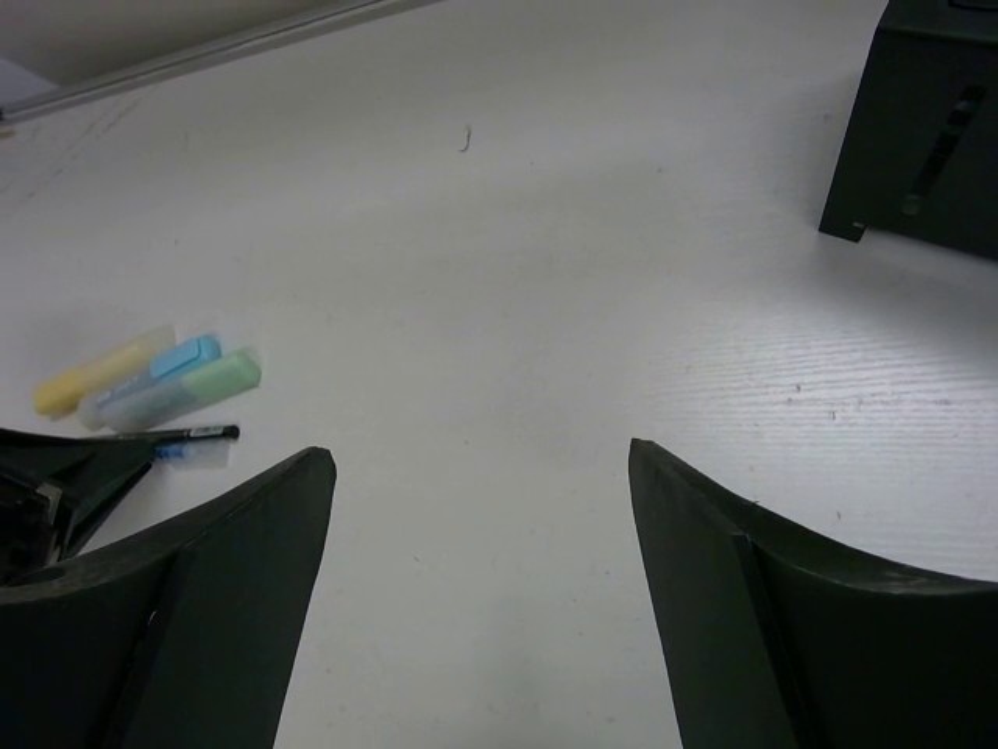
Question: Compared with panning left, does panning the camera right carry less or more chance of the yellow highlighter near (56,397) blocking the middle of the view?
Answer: Less.

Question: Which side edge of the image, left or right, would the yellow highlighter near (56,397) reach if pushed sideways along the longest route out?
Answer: Right.

